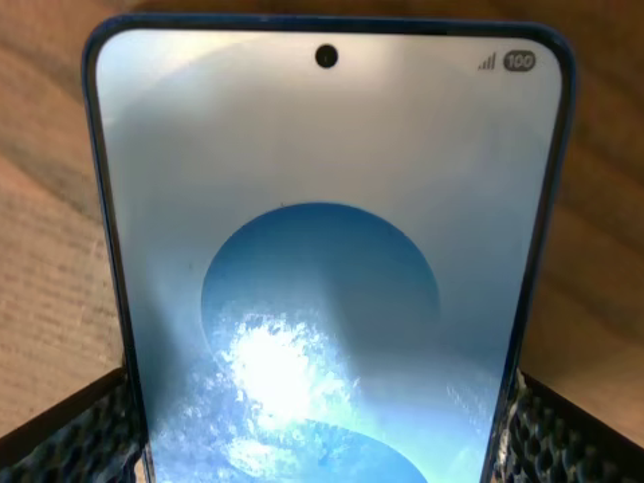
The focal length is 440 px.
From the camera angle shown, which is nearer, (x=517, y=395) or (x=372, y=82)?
(x=372, y=82)

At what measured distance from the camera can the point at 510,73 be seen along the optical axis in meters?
0.07

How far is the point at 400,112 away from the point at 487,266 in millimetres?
31

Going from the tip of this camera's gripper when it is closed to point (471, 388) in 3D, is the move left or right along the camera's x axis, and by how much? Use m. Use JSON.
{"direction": "right", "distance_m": 0.030}

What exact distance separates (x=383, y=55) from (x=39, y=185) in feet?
0.21

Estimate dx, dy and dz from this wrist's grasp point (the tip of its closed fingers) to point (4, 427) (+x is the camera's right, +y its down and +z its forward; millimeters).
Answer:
(-73, 9, 5)

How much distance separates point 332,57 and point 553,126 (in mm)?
37

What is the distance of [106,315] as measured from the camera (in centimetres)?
8.9

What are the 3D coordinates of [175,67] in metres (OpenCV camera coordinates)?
(-0.023, -0.027, 0.067)

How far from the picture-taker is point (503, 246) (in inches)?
3.00

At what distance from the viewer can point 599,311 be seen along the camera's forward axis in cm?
8.8

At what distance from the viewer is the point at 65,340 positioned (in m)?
0.09

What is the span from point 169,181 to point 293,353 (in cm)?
3.8

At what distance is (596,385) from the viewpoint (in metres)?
0.09

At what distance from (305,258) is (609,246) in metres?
0.06

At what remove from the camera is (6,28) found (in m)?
0.07

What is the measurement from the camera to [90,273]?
0.09 meters

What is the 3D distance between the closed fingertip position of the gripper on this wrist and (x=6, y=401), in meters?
0.07

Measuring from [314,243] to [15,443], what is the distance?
54 mm

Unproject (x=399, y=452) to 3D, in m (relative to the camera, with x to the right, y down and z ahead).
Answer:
(0.016, 0.044, 0.090)

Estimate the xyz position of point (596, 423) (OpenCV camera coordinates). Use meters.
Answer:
(0.045, 0.030, 0.071)

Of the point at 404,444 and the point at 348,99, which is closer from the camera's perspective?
the point at 348,99

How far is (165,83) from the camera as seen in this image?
6.8 cm
